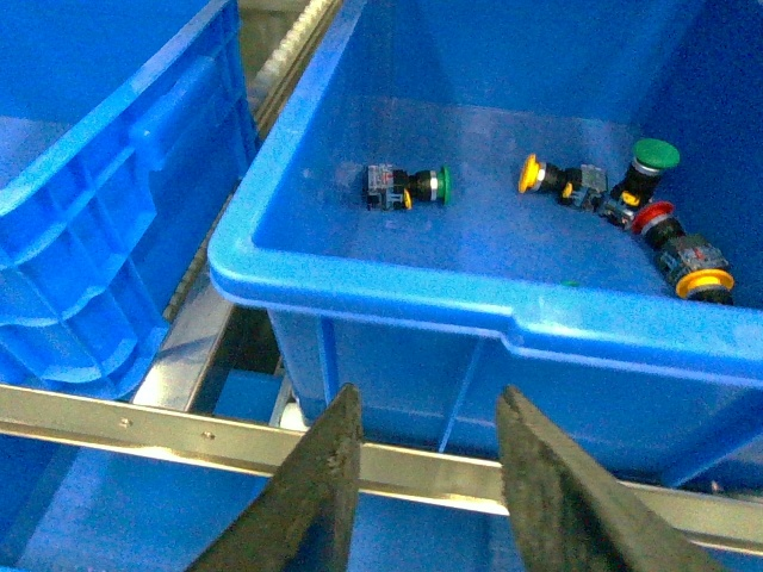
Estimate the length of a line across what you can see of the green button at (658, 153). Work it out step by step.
Real size ≈ 3.5 cm
Edges: (635, 150), (678, 157)
Apparent size = √((678 - 635)² + (157 - 150)²) = 44 px
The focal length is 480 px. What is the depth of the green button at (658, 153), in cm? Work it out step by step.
Distance from the camera = focal length · real size / apparent size = 480 · 3.5 / 44 = 38.2 cm
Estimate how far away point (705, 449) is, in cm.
22.8
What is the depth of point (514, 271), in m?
0.411
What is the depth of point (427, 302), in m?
0.157
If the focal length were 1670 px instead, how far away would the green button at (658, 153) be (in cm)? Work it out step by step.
Distance from the camera = focal length · real size / apparent size = 1670 · 3.5 / 44 = 132.8 cm
